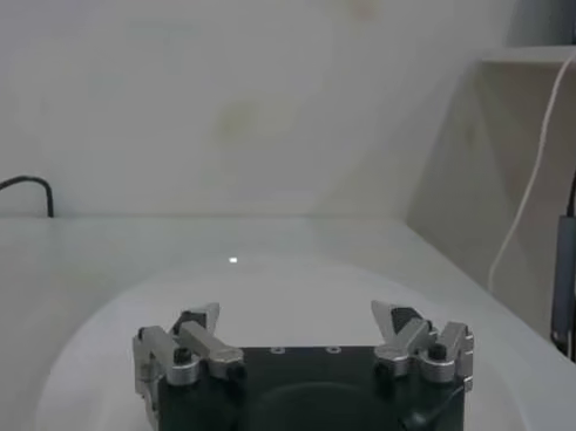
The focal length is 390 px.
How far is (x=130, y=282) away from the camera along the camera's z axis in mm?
400

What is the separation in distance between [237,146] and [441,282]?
333mm

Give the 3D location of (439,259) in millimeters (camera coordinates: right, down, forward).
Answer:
(203, 59, 522)

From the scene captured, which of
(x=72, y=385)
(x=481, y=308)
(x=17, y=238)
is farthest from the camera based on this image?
(x=17, y=238)

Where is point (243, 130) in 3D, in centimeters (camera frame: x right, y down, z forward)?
(-6.6, -12.4, 56.6)

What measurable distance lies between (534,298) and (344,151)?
51.1cm

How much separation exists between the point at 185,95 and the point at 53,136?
0.613 ft

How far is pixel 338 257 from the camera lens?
1.631ft

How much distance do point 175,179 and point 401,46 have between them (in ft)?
1.272

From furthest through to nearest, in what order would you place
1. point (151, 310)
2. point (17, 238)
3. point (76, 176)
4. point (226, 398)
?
point (76, 176) > point (17, 238) > point (151, 310) > point (226, 398)

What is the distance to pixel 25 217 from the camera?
20.94 inches

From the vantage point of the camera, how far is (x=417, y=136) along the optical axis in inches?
24.66

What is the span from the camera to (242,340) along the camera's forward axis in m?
0.325

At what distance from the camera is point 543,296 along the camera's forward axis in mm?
773

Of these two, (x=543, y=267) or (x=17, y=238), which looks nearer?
(x=17, y=238)

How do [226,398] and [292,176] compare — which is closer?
[226,398]

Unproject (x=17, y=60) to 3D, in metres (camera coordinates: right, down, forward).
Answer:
(-0.342, -0.196, 0.478)

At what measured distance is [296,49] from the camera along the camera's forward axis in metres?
0.546

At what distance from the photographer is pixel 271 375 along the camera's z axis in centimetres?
14.8

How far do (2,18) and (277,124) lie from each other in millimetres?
365

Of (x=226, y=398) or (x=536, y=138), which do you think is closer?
(x=226, y=398)

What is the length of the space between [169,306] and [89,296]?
0.092m

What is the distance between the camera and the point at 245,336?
330 millimetres
